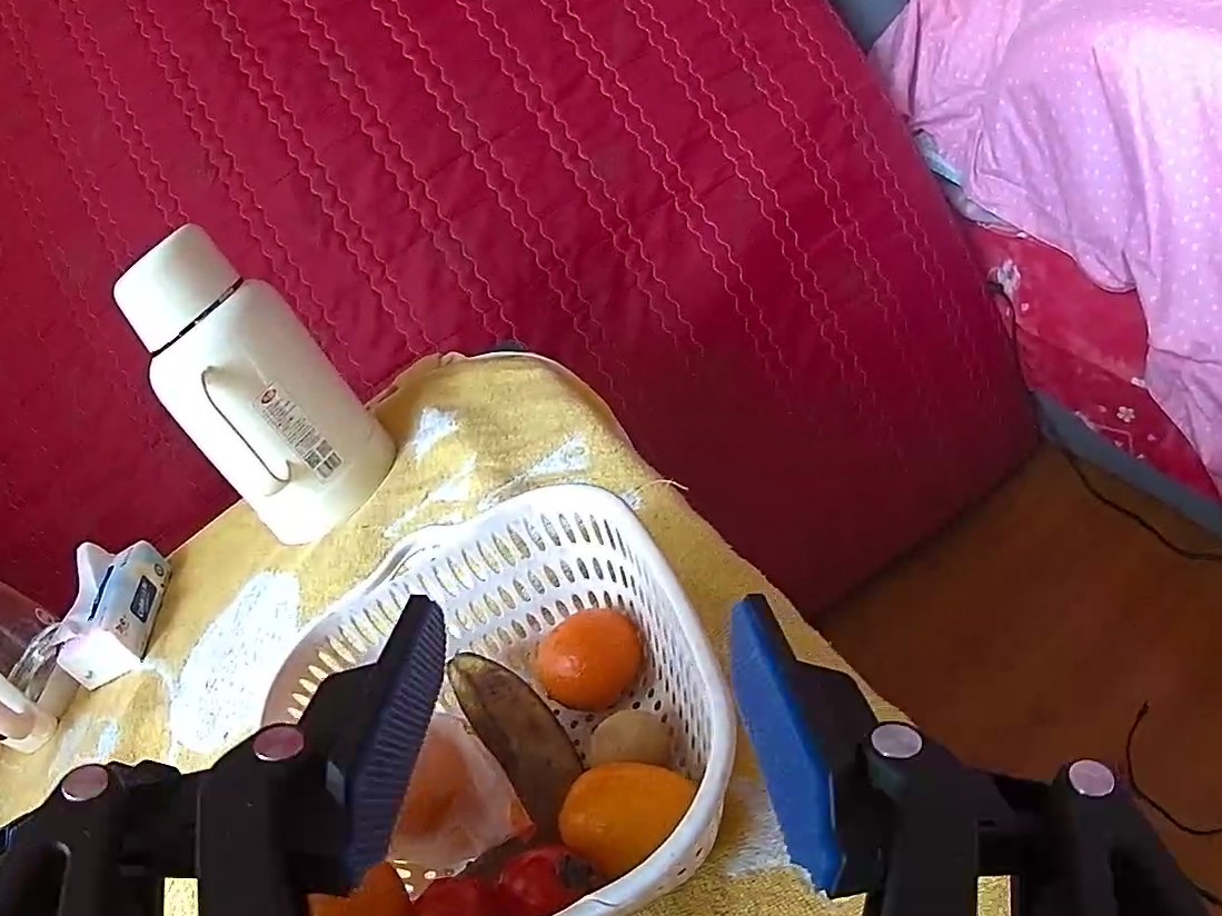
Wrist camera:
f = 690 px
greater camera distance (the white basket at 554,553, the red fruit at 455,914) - The white basket.
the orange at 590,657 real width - 4.1cm.
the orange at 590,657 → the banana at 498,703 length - 3.8cm.
